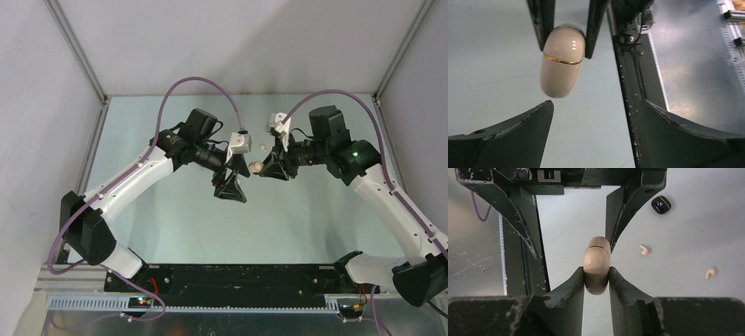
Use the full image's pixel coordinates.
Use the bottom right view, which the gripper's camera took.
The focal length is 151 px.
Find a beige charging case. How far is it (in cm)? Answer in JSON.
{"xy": [596, 262], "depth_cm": 12.2}
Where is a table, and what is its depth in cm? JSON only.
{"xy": [672, 280], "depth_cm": 39.3}
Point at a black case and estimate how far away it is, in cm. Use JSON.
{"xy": [661, 204], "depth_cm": 42.3}
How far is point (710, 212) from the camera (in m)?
0.425
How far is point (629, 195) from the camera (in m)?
0.129
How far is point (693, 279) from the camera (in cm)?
38.7
